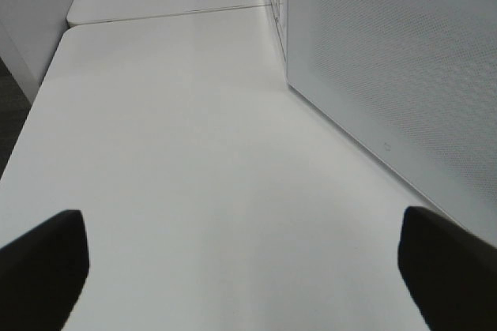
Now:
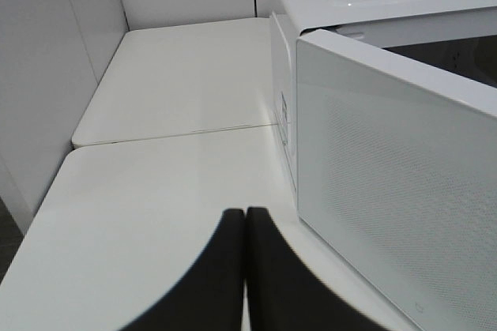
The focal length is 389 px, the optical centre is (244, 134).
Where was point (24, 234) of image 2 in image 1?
[31, 102]
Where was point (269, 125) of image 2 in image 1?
[263, 5]
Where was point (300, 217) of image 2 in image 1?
[289, 84]
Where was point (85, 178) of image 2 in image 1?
[84, 53]
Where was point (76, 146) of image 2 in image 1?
[71, 25]
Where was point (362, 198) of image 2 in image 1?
[344, 53]
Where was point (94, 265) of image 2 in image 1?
[101, 124]
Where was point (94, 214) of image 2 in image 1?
[96, 83]
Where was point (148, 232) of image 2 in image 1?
[148, 98]
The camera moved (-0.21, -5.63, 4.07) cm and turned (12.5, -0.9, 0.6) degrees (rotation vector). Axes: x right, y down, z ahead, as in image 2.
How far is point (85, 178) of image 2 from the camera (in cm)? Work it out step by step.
Match in image 1: (84, 53)
Lens distortion: small
Corrected for the turn = (84, 53) rotated by (-12.5, 0.9, -0.6) degrees = (94, 141)
Disparity in y = 141 - 178 = -37 px
Pixels from centre = 141 - 134 = 7 px
Depth = (focal length · move down - pixels from centre · move ahead) / disparity = (389 · (-5.63) - 7 · 4.07) / (-37) = (-2190.07 - 28.49) / (-37) = -2218.56 / (-37) = 60.0 cm
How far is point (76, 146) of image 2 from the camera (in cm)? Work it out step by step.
Match in image 1: (71, 25)
Lens distortion: small
Corrected for the turn = (71, 25) rotated by (-12.5, 0.9, -0.6) degrees = (84, 115)
Disparity in y = 115 - 146 = -31 px
Pixels from centre = 115 - 134 = -19 px
Depth = (focal length · move down - pixels from centre · move ahead) / disparity = (389 · (-5.63) - (-19) · 4.07) / (-31) = (-2190.07 - (-77.33)) / (-31) = -2112.74 / (-31) = 68.2 cm
